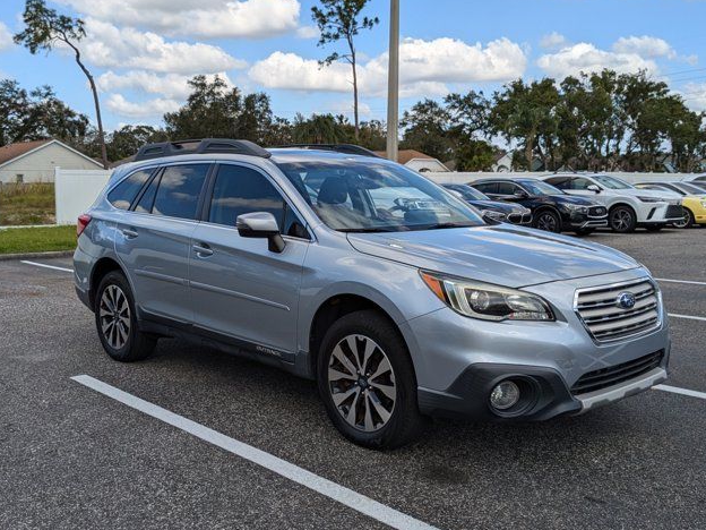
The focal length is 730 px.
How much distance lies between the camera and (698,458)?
4.04m

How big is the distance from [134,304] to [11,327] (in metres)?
2.47

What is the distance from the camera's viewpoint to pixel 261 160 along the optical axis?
501 cm

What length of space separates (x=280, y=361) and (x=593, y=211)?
1591 centimetres

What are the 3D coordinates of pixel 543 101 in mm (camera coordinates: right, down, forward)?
(17831, -15291, 68070)

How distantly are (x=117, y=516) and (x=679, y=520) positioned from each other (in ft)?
8.48

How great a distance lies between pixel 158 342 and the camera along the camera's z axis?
6.82m

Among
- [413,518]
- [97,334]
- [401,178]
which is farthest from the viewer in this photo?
[97,334]

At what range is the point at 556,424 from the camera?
15.1ft

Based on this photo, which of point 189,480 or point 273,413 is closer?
point 189,480

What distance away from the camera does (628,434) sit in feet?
14.5

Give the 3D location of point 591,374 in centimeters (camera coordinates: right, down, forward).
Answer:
(123, 56, 375)

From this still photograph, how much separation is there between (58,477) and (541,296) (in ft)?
8.77

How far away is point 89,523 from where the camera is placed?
10.9 feet

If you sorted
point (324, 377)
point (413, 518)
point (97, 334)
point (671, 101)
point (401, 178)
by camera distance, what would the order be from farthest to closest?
point (671, 101) > point (97, 334) > point (401, 178) > point (324, 377) > point (413, 518)

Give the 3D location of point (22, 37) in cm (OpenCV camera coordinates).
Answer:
(-2108, -1445, 4647)

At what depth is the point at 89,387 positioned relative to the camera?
5389 millimetres

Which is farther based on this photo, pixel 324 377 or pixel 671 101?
pixel 671 101

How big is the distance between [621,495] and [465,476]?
77cm

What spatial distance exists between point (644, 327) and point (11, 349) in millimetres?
5367

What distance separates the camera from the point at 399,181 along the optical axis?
5343 millimetres

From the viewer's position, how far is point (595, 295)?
12.6 ft

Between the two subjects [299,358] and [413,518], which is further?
[299,358]
